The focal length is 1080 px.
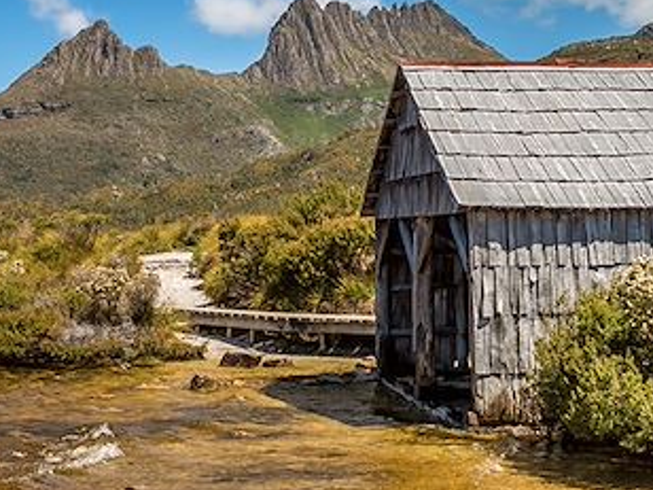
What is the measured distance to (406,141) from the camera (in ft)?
66.2

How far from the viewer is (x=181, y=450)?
16.7 meters

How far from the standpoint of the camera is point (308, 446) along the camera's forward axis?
17.1 m

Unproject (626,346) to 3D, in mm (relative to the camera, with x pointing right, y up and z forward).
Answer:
(3904, -1302, 15483)

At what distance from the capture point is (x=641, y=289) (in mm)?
15365

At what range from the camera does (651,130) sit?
1927 cm

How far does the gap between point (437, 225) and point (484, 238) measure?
3.64 meters

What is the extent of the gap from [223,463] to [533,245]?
5812 millimetres

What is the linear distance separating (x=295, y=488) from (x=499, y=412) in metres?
4.57

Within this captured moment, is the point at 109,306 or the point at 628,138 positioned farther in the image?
the point at 109,306

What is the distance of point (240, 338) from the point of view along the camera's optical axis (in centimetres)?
3094

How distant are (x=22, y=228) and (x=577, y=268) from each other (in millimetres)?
40414

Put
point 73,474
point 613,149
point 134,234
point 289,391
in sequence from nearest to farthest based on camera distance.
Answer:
1. point 73,474
2. point 613,149
3. point 289,391
4. point 134,234

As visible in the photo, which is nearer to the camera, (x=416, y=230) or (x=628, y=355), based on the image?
(x=628, y=355)

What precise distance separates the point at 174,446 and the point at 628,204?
7.96m

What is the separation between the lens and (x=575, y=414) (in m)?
15.1

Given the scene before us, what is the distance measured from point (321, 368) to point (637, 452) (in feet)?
38.0

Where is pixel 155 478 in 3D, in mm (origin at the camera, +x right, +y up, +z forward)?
(-2335, -3146, 14821)

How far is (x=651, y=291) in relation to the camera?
15.2 m

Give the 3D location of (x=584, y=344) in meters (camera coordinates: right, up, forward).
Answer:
(3.39, -1.30, 15.60)

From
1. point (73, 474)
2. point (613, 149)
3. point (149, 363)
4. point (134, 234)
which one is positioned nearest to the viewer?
point (73, 474)

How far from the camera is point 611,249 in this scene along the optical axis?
17.7m

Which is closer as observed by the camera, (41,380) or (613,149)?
(613,149)
